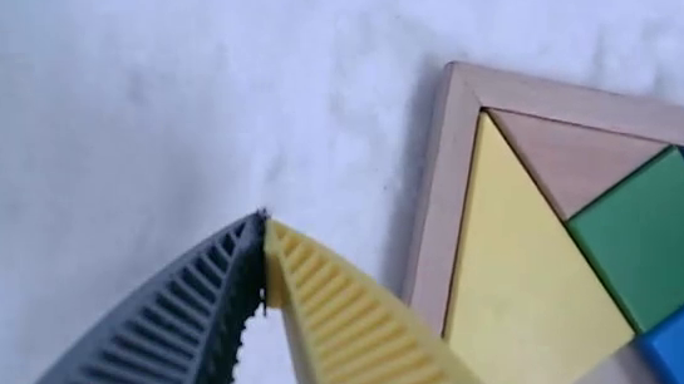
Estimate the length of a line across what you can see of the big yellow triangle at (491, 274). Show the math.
Real size ≈ 3.1 cm
Opposite edges: (451, 302), (562, 227)
Apparent size = √((562 - 451)² + (302 - 227)²) = 134 px
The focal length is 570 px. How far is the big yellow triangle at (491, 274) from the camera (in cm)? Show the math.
Depth = focal length × real size / apparent size = 570 × 3.1 / 134 = 13.2 cm
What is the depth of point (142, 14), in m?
0.135
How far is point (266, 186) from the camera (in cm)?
13.6
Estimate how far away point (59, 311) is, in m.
0.134
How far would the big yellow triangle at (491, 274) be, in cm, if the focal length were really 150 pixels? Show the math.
Depth = focal length × real size / apparent size = 150 × 3.1 / 134 = 3.5 cm
